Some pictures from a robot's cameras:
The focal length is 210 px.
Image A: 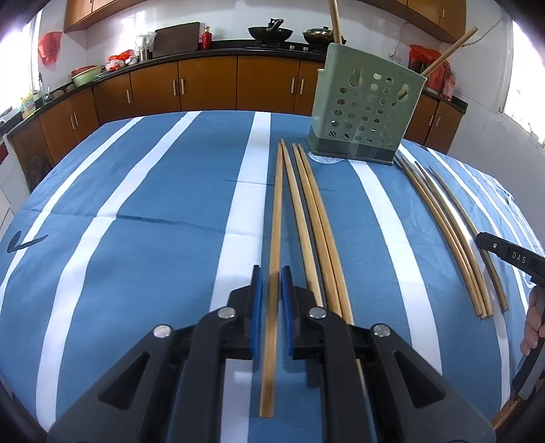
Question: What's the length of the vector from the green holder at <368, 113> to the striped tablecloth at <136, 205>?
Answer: 27.0 cm

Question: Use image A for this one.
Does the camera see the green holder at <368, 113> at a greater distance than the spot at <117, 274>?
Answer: Yes

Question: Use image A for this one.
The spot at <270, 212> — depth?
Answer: 17.2 cm

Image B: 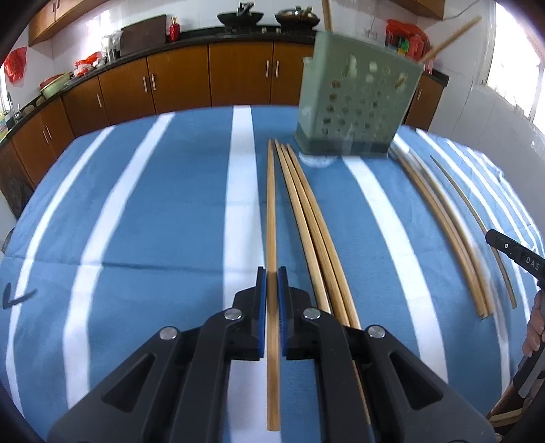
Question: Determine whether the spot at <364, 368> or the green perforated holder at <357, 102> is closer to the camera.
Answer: The spot at <364, 368>

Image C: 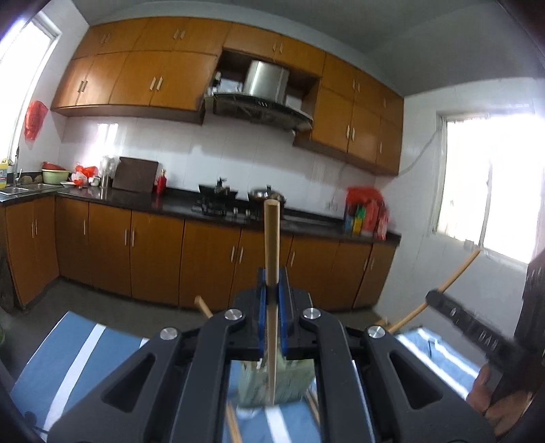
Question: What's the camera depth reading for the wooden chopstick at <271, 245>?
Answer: 9.4 cm

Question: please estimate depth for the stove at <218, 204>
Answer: 156.3 cm

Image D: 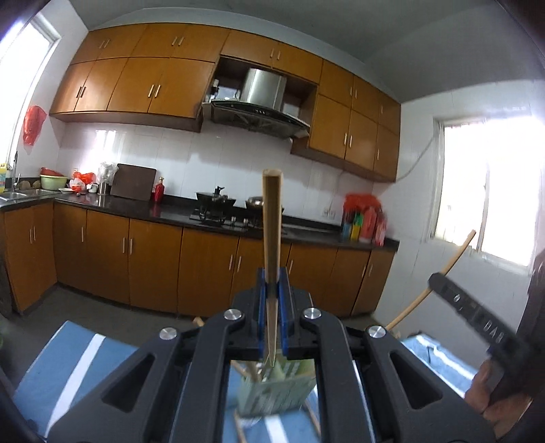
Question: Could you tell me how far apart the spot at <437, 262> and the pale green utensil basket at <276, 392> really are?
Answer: 181.1 cm

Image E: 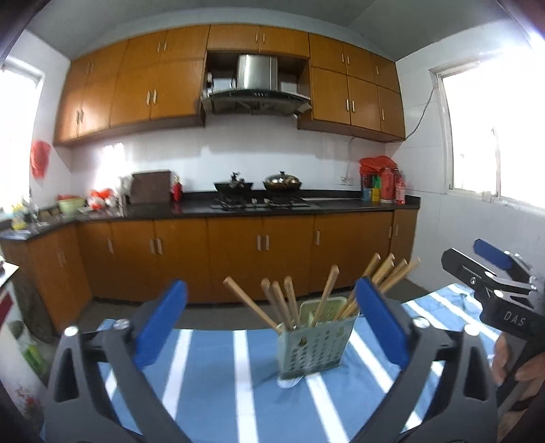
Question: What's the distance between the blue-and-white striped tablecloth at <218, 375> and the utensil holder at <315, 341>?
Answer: 19.9 cm

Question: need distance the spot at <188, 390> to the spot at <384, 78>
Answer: 264.8 cm

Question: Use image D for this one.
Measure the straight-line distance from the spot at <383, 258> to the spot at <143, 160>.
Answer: 242.2 cm

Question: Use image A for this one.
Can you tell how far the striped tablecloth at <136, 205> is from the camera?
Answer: 16.3 cm

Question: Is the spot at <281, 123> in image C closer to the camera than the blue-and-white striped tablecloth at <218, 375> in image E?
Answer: No

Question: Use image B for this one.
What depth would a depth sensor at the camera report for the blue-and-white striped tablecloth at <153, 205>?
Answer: 16.9 cm

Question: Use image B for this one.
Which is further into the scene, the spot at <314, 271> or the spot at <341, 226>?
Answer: The spot at <341, 226>

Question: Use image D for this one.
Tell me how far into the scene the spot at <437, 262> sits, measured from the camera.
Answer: 136.9 cm

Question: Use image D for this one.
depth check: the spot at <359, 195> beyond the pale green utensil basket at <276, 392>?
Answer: Yes

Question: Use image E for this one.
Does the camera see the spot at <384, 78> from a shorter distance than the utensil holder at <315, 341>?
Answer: No

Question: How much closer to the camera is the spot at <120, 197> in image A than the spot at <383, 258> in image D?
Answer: 162.6 cm

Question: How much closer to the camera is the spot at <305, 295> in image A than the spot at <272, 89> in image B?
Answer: 104.4 cm

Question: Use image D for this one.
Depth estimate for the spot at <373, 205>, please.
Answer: 202.1 cm

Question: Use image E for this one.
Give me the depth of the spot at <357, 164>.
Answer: 209.8 cm

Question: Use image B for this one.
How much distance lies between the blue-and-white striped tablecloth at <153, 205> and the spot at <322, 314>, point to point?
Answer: 16.6 cm

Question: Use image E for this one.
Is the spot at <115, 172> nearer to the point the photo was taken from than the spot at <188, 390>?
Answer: No

